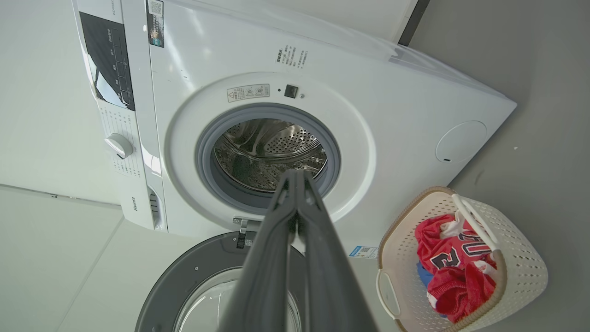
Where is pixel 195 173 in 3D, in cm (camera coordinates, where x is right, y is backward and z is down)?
(-22.9, -54.7, 2.0)

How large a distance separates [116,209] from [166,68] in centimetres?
135.6

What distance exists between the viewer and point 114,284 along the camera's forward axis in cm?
104.5

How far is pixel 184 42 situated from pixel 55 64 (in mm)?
973

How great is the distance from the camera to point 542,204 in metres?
0.399

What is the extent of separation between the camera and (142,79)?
1.290 ft

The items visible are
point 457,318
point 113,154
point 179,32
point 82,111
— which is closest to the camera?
point 179,32

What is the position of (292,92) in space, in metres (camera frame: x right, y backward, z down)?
(0.001, -0.428, -0.134)

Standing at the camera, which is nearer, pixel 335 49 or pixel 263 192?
pixel 335 49

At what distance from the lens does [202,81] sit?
392 mm

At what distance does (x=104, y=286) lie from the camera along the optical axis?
3.375ft

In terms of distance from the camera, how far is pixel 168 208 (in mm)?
608

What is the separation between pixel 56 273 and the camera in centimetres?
102.5

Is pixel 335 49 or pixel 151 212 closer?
pixel 335 49

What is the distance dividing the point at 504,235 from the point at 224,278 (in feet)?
1.934

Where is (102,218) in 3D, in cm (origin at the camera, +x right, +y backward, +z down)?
(-108.9, -129.6, 31.2)

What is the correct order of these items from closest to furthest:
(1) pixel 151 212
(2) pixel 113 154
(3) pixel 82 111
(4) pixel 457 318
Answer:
1. (4) pixel 457 318
2. (2) pixel 113 154
3. (1) pixel 151 212
4. (3) pixel 82 111

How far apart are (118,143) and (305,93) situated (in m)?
0.398

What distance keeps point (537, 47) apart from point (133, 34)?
0.762 m

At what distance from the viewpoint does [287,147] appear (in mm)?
951

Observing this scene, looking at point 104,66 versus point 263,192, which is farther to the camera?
point 263,192

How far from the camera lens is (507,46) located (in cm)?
50.8

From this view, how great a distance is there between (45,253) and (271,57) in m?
1.506
